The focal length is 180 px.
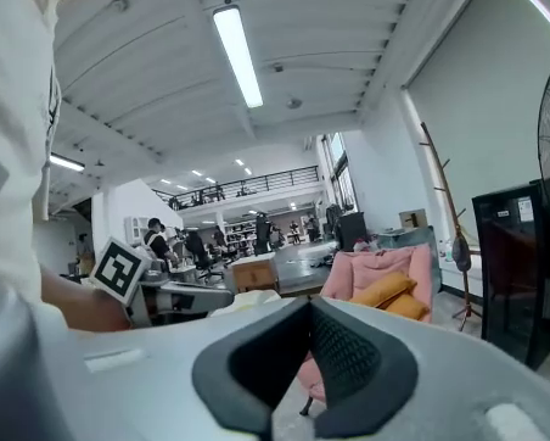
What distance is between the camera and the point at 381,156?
2.33 metres

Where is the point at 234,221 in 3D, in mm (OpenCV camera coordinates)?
(-946, 17, 4296)

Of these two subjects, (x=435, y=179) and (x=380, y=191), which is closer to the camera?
(x=435, y=179)

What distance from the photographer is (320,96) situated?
88.50 inches

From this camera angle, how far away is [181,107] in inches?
81.29

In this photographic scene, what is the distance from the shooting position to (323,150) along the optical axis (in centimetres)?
391.5

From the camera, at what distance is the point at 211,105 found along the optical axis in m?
2.14

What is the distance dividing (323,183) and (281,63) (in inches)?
107.35

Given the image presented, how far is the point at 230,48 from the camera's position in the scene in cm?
110.1

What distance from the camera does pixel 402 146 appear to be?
179.1 centimetres

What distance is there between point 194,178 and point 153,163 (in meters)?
1.29

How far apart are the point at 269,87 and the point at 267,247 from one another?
2382mm

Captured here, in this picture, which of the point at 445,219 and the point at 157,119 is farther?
the point at 157,119

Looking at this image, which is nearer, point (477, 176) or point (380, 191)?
point (477, 176)

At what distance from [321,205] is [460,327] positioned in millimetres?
3427

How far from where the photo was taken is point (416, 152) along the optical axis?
5.132 feet

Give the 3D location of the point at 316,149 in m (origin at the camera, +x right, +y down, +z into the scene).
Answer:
(0.940, -1.657, 3.987)
